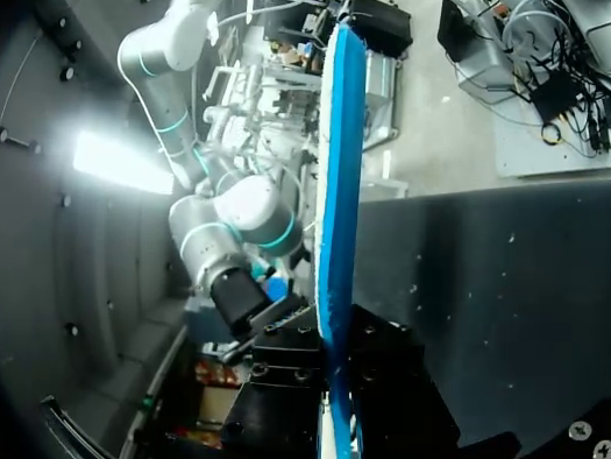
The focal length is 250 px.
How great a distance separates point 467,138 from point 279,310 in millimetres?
1196

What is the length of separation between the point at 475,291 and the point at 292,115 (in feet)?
12.988

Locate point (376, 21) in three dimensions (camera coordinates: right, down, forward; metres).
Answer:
(0.496, -1.627, 1.353)

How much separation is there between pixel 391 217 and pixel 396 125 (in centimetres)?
165.9

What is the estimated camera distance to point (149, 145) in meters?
3.499

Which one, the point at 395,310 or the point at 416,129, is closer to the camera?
the point at 395,310

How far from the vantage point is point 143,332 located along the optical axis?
3.711m

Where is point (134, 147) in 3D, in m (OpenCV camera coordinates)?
(-2.989, -1.326, 3.296)

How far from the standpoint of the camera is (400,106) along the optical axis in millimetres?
1626

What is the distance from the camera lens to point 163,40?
299 mm

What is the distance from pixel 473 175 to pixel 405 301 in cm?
99.2

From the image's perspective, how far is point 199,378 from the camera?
3.469m

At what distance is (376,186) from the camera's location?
72.70 inches

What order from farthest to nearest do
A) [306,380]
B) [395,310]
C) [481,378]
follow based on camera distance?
[395,310], [481,378], [306,380]

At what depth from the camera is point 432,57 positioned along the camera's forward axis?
120.1cm

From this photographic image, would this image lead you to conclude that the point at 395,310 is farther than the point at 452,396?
Yes

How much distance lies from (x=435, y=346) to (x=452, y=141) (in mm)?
1231

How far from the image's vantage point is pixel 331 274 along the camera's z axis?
0.249 feet

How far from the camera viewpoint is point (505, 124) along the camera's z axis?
65.1 centimetres

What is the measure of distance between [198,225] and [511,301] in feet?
1.329

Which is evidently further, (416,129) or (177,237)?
(416,129)

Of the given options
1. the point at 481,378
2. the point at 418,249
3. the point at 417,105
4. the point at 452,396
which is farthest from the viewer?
the point at 417,105

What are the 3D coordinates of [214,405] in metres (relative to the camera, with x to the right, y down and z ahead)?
(-1.855, 3.360, 3.591)
